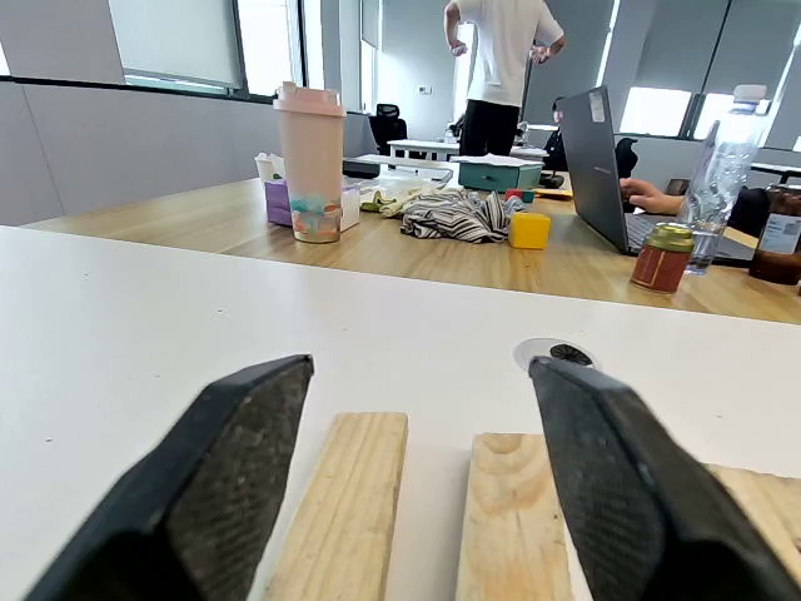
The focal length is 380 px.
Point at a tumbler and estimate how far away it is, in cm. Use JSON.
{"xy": [311, 162], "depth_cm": 49.3}
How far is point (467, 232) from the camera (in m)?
0.590
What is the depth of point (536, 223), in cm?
56.0
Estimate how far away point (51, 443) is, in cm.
18.9
